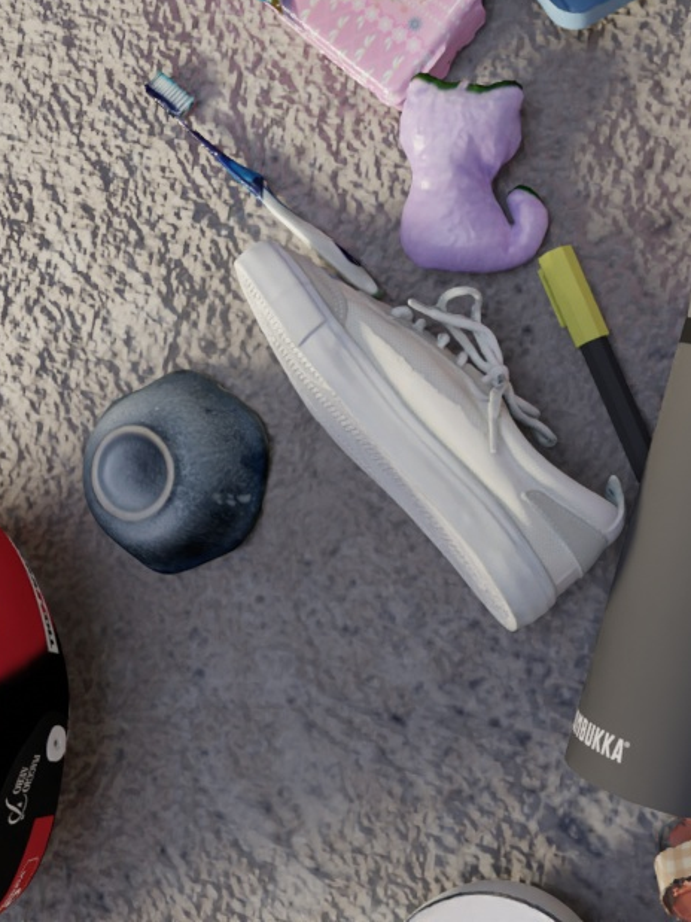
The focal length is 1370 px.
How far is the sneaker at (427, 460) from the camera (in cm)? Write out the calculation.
Edge pixels: (248, 244), (580, 579)
True size parallel to the image plane ≈ 23.4 cm
Size in pixels = √((580 − 248)² + (579 − 244)²) = 472 px
Distance = focal length × true size / size in pixels = 1370 × 23.4 / 472 = 67.9 cm
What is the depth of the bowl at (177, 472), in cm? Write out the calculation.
Edge pixels: (179, 370), (178, 573)
True size parallel to the image plane ≈ 10.9 cm
Size in pixels = √((179 − 178)² + (573 − 370)²) = 203 px
Distance = focal length × true size / size in pixels = 1370 × 10.9 / 203 = 73.6 cm
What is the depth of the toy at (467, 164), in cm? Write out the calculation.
Edge pixels: (473, 85), (473, 273)
True size parallel to the image plane ≈ 9.6 cm
Size in pixels = 273 − 85 = 188 px
Distance = focal length × true size / size in pixels = 1370 × 9.6 / 188 = 70.0 cm
